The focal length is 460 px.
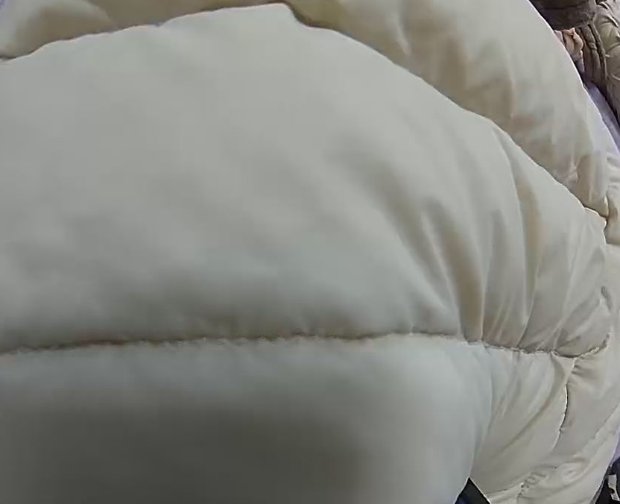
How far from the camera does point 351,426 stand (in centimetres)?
5.5

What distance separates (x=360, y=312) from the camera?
0.058 metres

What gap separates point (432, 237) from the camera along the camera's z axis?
0.067 m

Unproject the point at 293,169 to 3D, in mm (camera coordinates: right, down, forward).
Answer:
(-2, -11, 59)

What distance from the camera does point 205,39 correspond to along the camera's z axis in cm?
6.4

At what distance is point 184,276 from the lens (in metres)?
0.052

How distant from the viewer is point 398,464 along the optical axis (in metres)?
0.059

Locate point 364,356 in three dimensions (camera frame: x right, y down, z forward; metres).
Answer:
(0.007, 0.013, 0.057)

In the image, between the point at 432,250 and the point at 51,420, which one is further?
the point at 432,250

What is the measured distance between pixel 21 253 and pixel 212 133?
0.094ft

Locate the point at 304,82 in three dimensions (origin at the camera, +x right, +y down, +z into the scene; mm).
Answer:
(0, -25, 65)

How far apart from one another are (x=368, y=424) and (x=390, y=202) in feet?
0.099

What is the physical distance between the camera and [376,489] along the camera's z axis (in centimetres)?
5.7

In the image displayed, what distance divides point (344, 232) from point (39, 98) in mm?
48

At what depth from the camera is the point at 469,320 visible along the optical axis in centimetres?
7.4

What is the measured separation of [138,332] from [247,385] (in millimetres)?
14

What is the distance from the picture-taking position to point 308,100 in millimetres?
64
